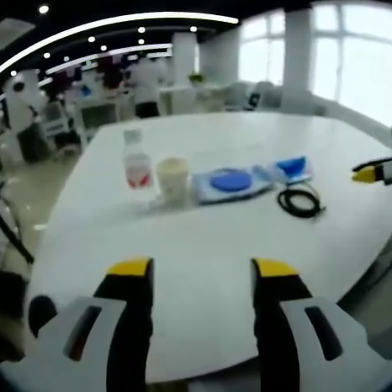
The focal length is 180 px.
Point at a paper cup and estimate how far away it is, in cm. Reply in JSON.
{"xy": [173, 178], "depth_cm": 35.2}
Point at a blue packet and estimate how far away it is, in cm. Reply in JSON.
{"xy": [294, 166], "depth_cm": 48.0}
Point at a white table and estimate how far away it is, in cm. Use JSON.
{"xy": [202, 241], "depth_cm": 30.7}
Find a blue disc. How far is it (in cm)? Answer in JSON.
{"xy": [231, 182], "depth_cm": 43.6}
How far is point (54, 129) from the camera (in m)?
1.973
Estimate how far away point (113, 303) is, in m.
0.061
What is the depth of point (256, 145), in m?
0.672
